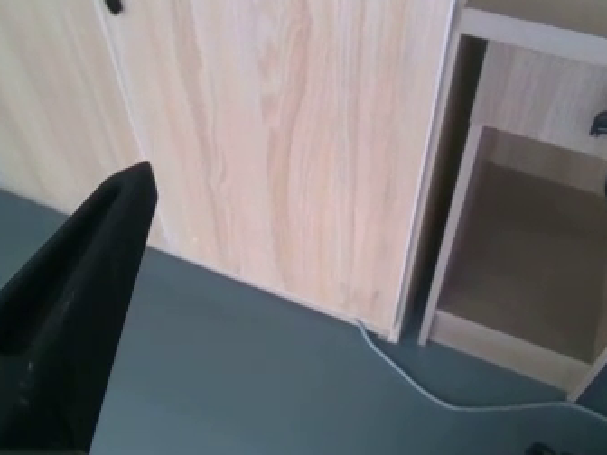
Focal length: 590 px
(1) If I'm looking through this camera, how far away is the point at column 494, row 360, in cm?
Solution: The depth is 106.3 cm.
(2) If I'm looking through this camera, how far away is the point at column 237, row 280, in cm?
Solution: The depth is 118.7 cm.
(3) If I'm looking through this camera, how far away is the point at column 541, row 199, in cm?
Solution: The depth is 113.9 cm.
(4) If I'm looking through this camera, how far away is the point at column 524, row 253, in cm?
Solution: The depth is 107.1 cm.
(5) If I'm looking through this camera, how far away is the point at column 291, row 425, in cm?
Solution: The depth is 102.6 cm.
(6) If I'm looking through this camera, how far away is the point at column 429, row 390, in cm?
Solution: The depth is 105.1 cm.
